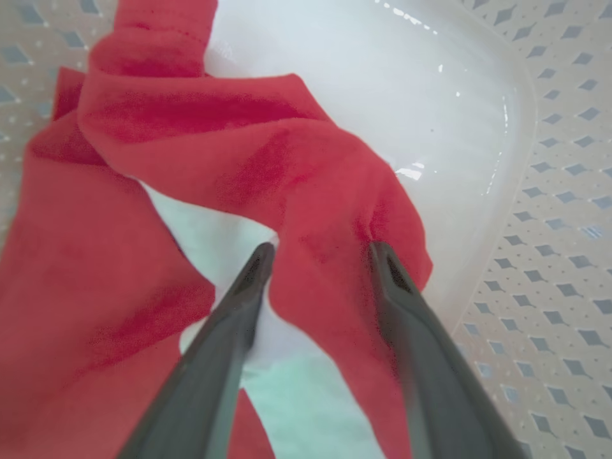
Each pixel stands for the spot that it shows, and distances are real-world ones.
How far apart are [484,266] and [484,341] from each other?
35 mm

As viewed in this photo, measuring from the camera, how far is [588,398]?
91 millimetres

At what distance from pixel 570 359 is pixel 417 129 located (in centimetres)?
11.1

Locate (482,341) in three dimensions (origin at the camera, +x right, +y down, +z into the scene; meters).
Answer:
(0.079, 0.050, 0.132)

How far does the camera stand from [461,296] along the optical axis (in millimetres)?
149

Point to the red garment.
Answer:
(196, 127)

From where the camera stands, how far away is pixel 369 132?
0.147 meters

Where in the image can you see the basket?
[611,192]

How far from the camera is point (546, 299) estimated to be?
0.113m

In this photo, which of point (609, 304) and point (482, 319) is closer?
point (609, 304)

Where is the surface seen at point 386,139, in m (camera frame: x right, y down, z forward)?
(0.038, -0.042, 0.148)

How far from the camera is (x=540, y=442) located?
9.9cm

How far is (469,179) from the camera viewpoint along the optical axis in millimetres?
149

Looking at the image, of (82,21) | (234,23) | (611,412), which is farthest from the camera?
(234,23)

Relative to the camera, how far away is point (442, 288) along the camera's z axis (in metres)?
0.154

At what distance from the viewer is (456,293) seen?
0.496 ft

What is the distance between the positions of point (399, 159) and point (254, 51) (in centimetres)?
8.1

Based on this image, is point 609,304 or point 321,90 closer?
point 609,304

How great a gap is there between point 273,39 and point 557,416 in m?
0.182
